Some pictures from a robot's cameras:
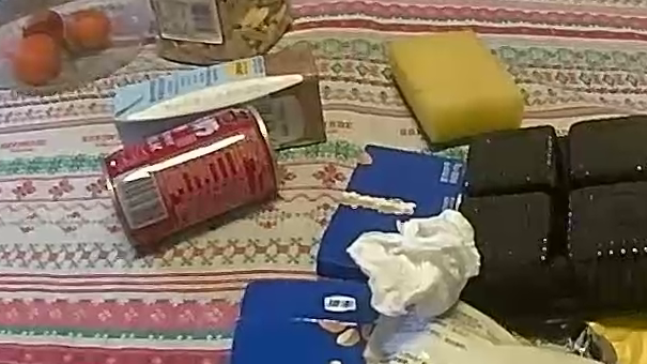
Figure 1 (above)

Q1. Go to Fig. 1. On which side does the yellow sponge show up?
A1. right

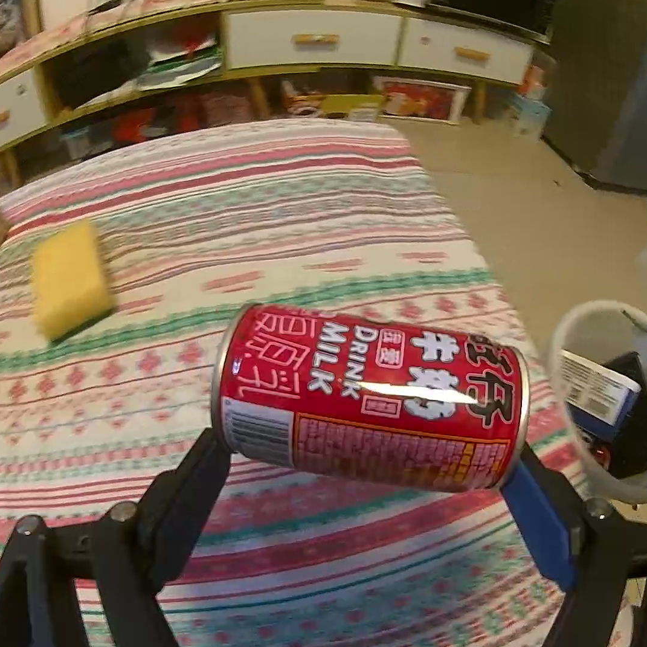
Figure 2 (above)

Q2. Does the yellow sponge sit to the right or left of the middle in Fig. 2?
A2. left

